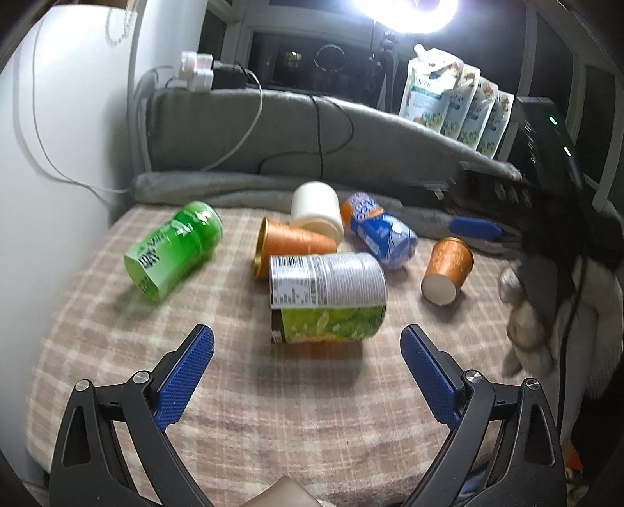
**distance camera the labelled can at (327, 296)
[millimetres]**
Around 182 millimetres

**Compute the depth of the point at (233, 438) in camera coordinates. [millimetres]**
Around 138 millimetres

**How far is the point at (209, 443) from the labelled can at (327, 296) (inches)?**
Around 5.9 inches

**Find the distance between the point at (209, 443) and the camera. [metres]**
Around 0.129 metres

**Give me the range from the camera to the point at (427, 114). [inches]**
Around 16.5 inches

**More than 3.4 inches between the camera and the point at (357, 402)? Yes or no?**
Yes

